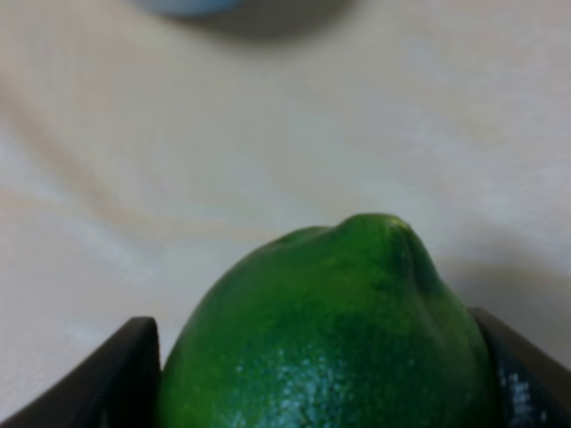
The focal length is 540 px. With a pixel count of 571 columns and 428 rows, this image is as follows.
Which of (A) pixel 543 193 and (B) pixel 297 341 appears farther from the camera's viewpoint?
(A) pixel 543 193

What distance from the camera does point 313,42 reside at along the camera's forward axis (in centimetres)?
24.1

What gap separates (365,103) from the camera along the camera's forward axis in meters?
0.246

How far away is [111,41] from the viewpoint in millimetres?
240

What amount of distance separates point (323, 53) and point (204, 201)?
0.086 m

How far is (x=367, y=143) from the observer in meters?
0.249

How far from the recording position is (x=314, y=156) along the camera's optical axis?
0.820 feet

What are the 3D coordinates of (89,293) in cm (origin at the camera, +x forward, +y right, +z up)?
(26.1, -9.4, -3.8)

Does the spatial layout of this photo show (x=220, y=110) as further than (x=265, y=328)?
Yes

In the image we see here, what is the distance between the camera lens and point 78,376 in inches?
3.67

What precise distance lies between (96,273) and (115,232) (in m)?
0.022

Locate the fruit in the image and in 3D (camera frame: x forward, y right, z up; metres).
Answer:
(335, 330), at (0.084, 0.008, -0.018)

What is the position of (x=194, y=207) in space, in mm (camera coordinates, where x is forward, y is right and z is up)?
(253, -43, 4)

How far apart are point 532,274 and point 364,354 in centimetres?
20.3

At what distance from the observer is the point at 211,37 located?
241 mm

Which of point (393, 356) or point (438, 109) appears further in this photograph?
point (438, 109)

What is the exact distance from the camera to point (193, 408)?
88mm
